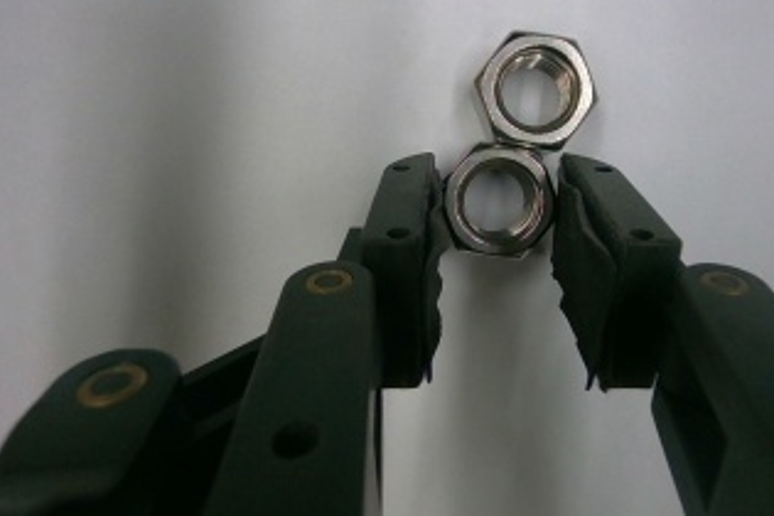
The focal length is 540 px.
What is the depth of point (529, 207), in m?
0.099
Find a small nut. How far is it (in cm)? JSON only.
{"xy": [539, 52], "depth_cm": 10.3}
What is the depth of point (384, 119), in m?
0.111
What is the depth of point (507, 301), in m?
0.115
